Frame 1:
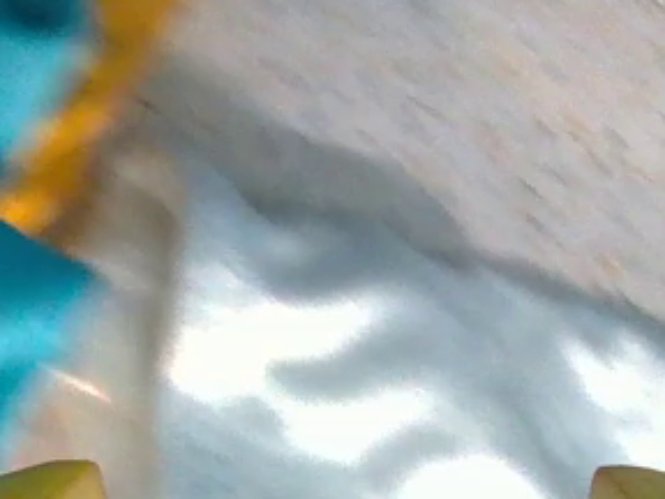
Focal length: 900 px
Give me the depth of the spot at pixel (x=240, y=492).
191 mm or so.

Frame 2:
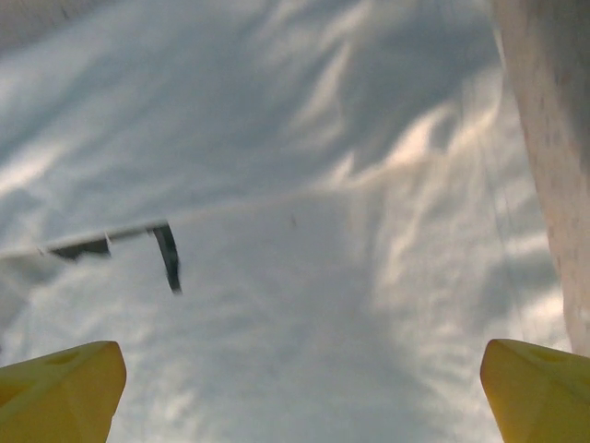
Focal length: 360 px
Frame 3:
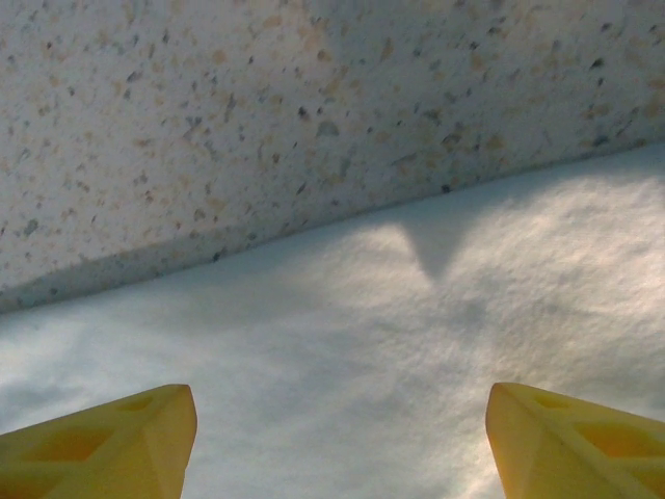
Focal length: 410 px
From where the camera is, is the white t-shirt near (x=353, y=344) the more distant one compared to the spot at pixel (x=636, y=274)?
Yes

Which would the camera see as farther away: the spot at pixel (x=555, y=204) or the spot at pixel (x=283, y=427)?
The spot at pixel (x=283, y=427) is farther.

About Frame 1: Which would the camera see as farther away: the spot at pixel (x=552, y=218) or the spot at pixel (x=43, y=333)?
It would be the spot at pixel (x=552, y=218).

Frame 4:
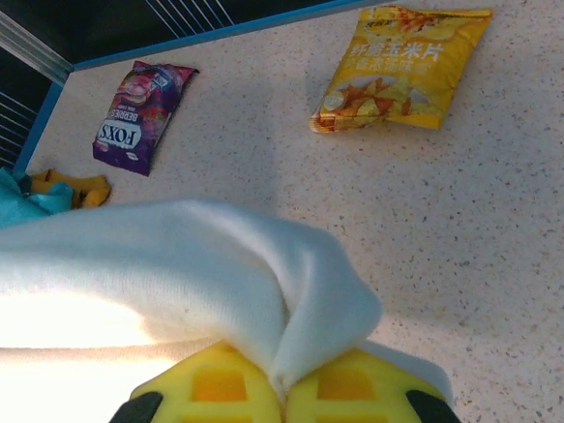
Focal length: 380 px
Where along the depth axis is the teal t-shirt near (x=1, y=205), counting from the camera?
The camera is 496 mm from the teal t-shirt near (x=1, y=205).

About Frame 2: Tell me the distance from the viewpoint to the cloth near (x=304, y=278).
I'd estimate 204 mm.

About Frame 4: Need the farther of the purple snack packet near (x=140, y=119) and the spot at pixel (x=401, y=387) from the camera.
I think the purple snack packet near (x=140, y=119).

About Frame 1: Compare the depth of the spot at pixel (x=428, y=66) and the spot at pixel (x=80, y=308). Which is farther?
The spot at pixel (x=428, y=66), I'd say.

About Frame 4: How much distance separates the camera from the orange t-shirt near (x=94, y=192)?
The camera is 497 mm from the orange t-shirt near (x=94, y=192).

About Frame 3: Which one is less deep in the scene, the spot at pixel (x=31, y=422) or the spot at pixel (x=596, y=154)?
The spot at pixel (x=596, y=154) is the nearer one.

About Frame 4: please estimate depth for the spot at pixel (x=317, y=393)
It's 66 mm away.

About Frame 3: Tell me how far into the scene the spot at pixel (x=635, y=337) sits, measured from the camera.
I'd say 94 mm.

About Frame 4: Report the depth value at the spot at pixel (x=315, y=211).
Estimated at 359 mm.

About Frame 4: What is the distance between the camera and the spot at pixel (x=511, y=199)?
Estimated at 286 mm.

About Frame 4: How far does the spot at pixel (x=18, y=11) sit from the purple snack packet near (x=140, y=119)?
Around 363 mm.

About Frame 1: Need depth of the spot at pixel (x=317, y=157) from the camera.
184 mm.

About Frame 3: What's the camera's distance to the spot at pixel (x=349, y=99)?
The depth is 95 mm.

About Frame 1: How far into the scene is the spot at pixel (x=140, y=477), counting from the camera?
It's about 185 mm away.

